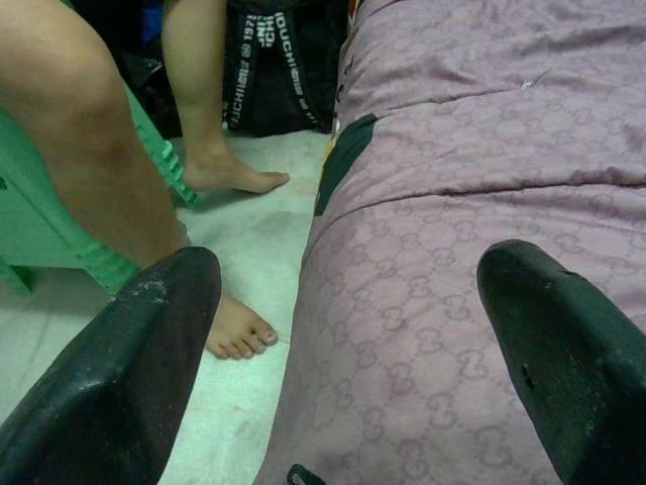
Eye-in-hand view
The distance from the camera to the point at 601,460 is 6.1 cm.
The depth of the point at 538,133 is 29.7 cm.
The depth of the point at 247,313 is 71.4 cm.
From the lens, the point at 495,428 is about 16.2 cm away.
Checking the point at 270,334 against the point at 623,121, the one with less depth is the point at 623,121.
